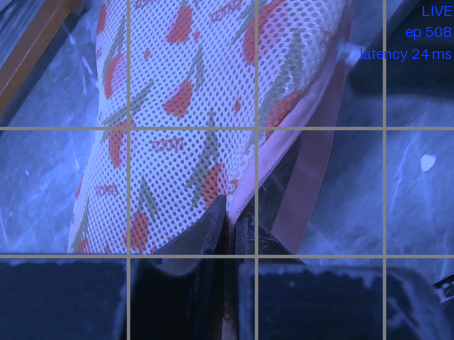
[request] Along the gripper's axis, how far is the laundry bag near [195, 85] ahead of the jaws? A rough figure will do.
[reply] 2 in
